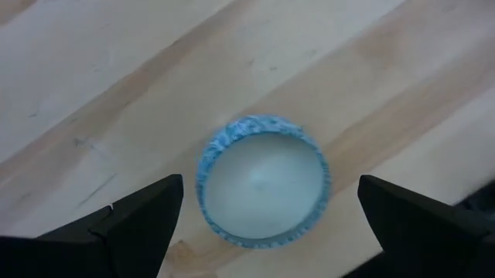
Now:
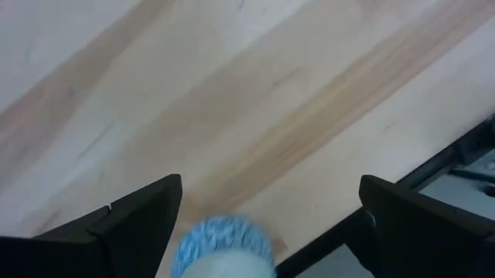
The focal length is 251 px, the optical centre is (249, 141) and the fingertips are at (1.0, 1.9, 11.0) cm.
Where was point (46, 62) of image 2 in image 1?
[53, 115]
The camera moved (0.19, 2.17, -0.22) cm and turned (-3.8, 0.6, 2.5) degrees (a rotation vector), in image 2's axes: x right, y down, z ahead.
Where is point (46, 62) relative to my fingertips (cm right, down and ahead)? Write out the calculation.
In image 1: (53, 115)
Lens distortion: small
Corrected for the turn = (53, 115) rotated by (3.8, -0.6, -2.5) degrees = (46, 107)
Disparity in y = 107 - 62 = 45 px
Pixels from centre = 107 - 141 = -34 px
Depth = (focal length * move down - pixels from centre * move ahead) / disparity = (251 * 2.17 - (-34) * (-0.22)) / 45 = (544.67 - 7.48) / 45 = 537.19 / 45 = 11.9 cm
Right of the camera: about -9.8 cm
Down from the camera: about -3.8 cm
From the fingertips = (right, down, depth) - fingertips = (-9.8, -3.8, 11.9) - (1.0, 1.9, 11.0) = (-10.8, -5.7, 0.9) cm
Would the fingertips close on that exact spot? no
